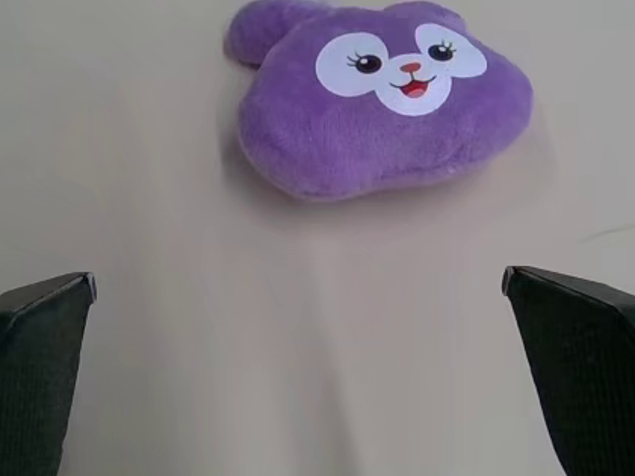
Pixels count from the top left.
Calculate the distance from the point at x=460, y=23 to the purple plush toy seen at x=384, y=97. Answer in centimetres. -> roughly 6.3 centimetres
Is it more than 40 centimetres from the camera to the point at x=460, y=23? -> no
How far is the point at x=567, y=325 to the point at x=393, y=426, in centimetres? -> roughly 10.8 centimetres
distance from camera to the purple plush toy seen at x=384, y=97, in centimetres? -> roughly 19.5 centimetres
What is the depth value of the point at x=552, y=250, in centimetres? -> roughly 22.8 centimetres
